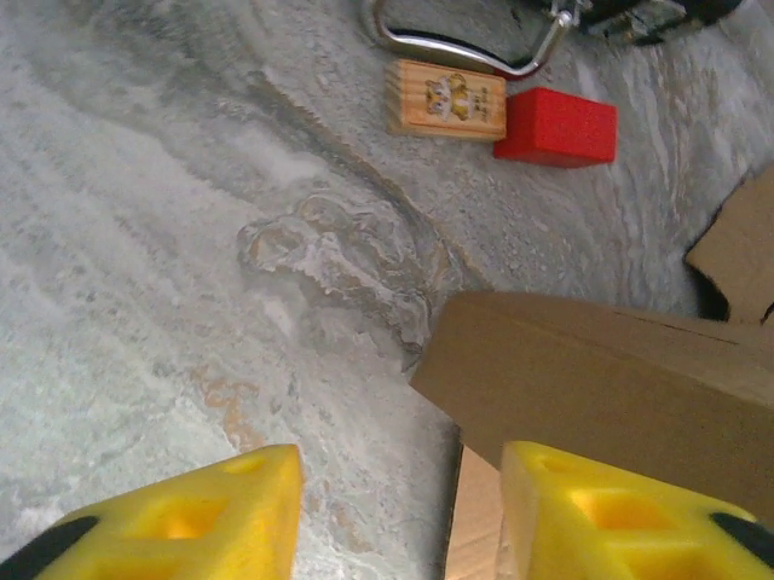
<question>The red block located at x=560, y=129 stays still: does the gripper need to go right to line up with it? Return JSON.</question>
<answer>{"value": true}</answer>
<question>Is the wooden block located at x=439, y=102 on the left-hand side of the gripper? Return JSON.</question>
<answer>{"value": false}</answer>
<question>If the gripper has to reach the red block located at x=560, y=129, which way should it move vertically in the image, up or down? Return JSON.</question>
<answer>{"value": "up"}</answer>
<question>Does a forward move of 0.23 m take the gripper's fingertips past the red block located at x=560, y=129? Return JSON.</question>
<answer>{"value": true}</answer>
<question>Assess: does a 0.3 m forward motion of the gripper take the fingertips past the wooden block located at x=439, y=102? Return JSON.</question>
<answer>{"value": true}</answer>
